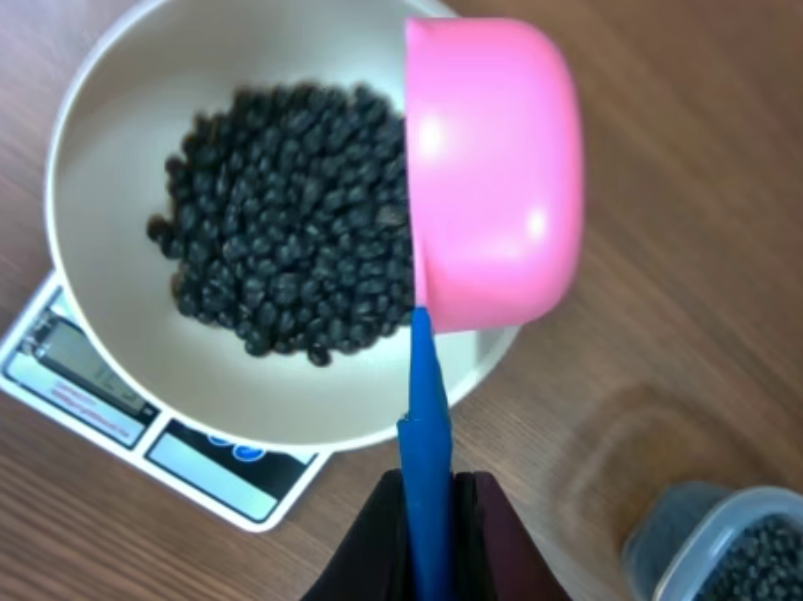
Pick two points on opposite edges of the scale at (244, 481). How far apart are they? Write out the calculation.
Actual size: about 15.2 cm
Opposite edges: (15, 322), (289, 504)
Size in the image = sqrt((289 - 15)^2 + (504 - 322)^2) = 329 px
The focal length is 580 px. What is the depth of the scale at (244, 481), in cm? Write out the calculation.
Distance from the camera = focal length * actual size / size in the image = 580 * 15.2 / 329 = 26.8 cm
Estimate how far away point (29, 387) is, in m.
0.260
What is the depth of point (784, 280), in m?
0.366
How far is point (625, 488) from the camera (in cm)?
35.4
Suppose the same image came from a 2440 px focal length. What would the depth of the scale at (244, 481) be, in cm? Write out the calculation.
Distance from the camera = focal length * actual size / size in the image = 2440 * 15.2 / 329 = 112.7 cm
